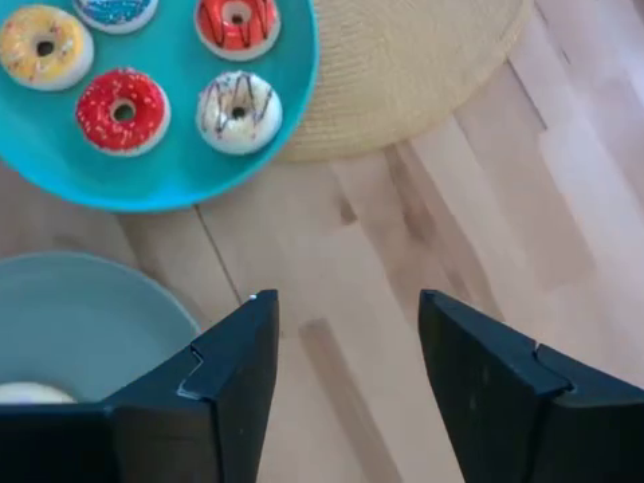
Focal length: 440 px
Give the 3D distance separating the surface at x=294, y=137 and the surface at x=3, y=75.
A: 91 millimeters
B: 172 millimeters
B
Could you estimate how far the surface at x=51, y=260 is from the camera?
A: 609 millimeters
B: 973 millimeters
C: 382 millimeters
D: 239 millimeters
D
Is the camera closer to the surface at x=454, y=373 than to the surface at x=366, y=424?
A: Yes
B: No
A
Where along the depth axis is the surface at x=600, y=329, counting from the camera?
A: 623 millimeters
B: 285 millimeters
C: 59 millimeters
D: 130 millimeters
B
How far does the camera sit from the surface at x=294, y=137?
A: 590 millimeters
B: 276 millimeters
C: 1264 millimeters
B
